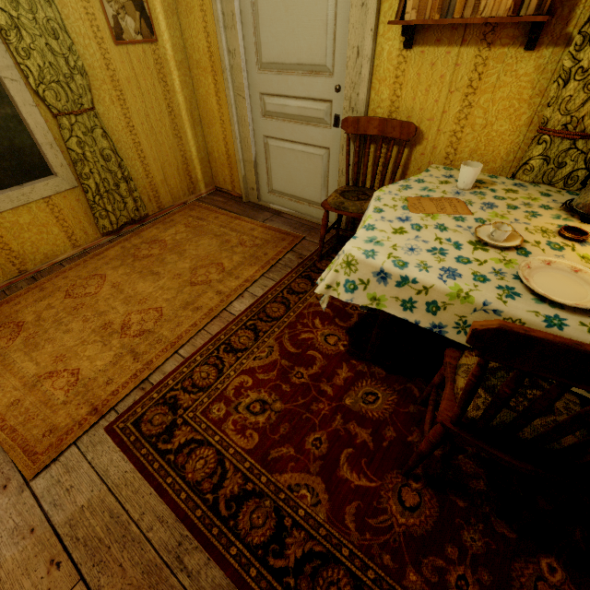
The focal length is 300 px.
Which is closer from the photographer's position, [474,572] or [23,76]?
[474,572]

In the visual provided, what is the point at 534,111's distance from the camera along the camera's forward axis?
5.76 ft

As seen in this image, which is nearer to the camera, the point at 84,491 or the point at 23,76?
the point at 84,491

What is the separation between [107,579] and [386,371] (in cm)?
164

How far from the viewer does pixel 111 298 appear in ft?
7.97

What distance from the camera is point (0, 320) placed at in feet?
7.47

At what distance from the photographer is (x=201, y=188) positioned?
381 cm

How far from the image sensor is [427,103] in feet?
6.72

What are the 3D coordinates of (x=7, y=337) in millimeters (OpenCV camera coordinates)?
(-2088, 312, 2145)

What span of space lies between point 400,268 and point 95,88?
3029mm

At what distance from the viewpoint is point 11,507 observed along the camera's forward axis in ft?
4.57

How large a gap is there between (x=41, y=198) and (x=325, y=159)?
254cm

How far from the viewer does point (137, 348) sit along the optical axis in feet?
6.70

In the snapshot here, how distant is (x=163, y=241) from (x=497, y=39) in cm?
300

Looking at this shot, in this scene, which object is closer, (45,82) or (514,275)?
(514,275)

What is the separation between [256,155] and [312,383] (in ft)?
8.64

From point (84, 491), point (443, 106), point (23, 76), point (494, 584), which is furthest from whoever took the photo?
point (23, 76)

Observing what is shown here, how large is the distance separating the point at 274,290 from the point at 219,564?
1689 mm

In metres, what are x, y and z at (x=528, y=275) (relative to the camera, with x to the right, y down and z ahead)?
(0.91, -0.08, 1.15)

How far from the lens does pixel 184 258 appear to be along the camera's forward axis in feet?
9.23

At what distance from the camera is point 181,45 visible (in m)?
2.96

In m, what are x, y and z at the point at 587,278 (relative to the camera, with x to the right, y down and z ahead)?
(1.11, -0.06, 1.12)

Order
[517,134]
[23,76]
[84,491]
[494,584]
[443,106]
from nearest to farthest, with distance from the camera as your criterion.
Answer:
1. [494,584]
2. [84,491]
3. [517,134]
4. [443,106]
5. [23,76]
